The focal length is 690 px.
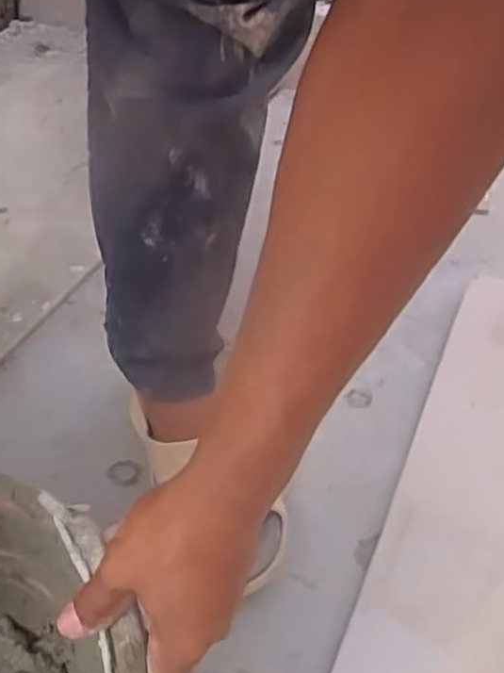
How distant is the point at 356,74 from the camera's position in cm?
26.7

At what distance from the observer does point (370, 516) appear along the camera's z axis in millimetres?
617

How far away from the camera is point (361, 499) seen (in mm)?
627

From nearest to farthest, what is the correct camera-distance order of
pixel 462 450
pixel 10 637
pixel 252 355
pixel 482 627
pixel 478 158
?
pixel 478 158
pixel 252 355
pixel 10 637
pixel 482 627
pixel 462 450

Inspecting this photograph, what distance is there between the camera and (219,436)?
31.2 cm

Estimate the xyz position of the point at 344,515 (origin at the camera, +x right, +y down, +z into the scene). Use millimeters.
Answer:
(79, 162, 621)

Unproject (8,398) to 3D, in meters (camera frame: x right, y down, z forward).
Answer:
(-0.262, 0.067, 0.706)

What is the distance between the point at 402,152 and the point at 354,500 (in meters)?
0.420

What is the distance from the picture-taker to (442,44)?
256 millimetres

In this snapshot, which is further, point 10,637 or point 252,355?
point 10,637

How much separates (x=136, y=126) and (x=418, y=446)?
0.391 meters

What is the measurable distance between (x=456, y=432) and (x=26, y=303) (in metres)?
0.509

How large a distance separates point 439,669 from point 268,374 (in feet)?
1.189

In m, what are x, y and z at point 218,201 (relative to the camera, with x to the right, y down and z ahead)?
(-0.028, -0.098, 0.526)

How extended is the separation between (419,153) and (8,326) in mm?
626

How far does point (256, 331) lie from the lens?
307 mm

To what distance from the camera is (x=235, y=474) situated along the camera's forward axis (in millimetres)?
304

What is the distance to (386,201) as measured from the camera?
0.911ft

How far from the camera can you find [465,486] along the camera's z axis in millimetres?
660

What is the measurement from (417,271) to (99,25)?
33.9 cm

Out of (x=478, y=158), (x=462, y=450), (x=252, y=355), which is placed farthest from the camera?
(x=462, y=450)

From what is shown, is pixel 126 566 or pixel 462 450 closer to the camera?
pixel 126 566
